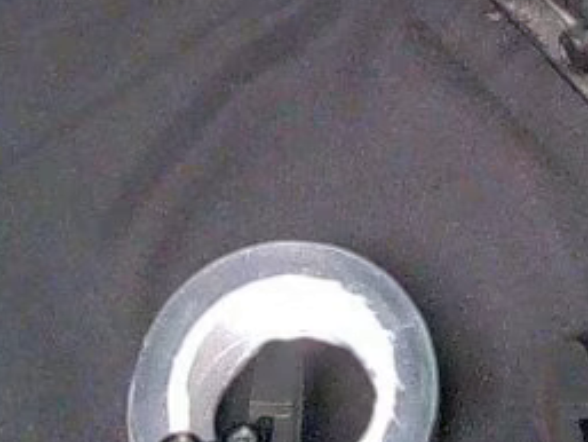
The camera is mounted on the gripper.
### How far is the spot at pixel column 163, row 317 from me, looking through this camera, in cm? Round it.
Approximately 19 centimetres.

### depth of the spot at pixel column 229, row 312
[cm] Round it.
I'd say 19 centimetres.

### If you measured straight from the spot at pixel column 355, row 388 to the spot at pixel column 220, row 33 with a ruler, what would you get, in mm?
It's about 107 millimetres.

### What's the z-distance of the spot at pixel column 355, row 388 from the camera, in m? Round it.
Roughly 0.19 metres.

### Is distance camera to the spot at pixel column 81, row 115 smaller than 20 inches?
yes

